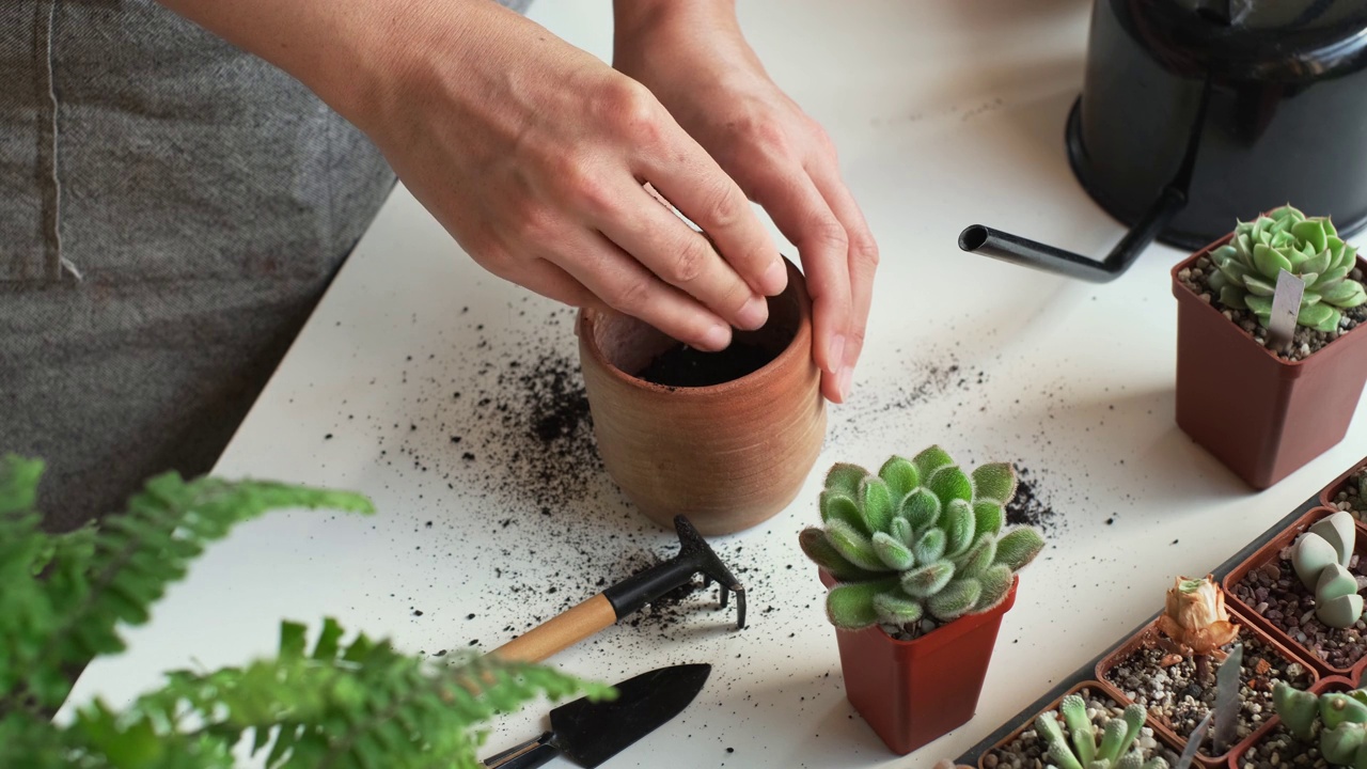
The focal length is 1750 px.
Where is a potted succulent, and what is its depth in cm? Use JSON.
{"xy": [917, 585], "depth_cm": 59.8}
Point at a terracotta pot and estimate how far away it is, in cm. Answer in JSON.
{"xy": [707, 424], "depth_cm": 67.8}
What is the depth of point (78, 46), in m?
0.82
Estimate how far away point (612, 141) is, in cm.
66.0
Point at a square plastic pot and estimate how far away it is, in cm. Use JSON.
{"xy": [1162, 723], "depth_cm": 62.5}
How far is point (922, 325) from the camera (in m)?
0.82
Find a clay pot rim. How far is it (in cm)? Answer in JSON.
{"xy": [725, 386], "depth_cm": 66.8}
